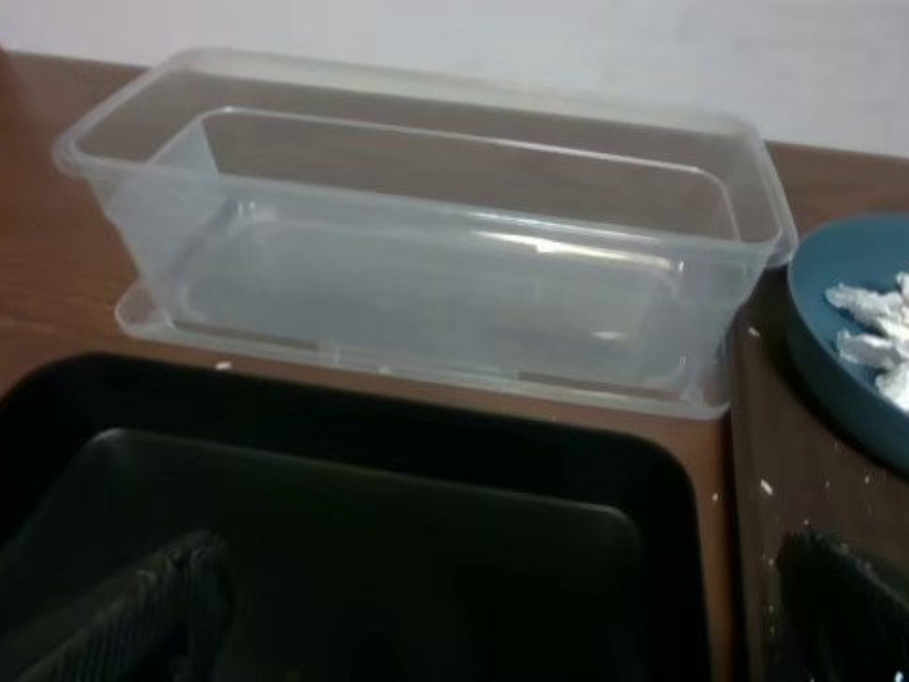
Input: to bring the plate at pixel (858, 249) to the black tray at pixel (466, 546), closer to camera or farther from camera?
Output: closer
Input: Would the plate at pixel (858, 249) be to the right of the fingers in this picture? (Y/N)
Output: Y
Input: With respect to the picture, does the plate at pixel (858, 249) head down or up to reach the black tray at pixel (466, 546)?
Output: down
Input: Could you check if the black tray at pixel (466, 546) is to the left or right of the plate at pixel (858, 249) in this image?
Output: left
